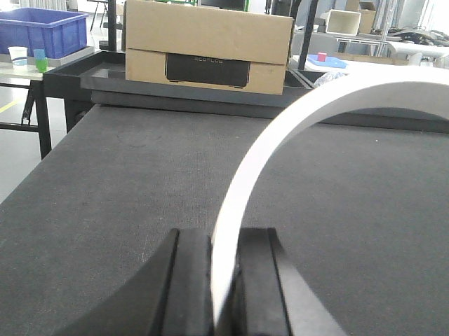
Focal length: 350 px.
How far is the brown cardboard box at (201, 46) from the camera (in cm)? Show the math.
Actual size ≈ 45.2 cm
Edge pixels: (125, 39), (288, 56)
Apparent size = sqrt((288 - 125)^2 + (56 - 39)^2) = 164 px
Depth = focal length * actual size / apparent size = 350 * 45.2 / 164 = 96.5 cm
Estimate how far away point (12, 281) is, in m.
0.41
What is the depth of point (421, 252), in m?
0.54
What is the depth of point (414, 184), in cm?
74.7
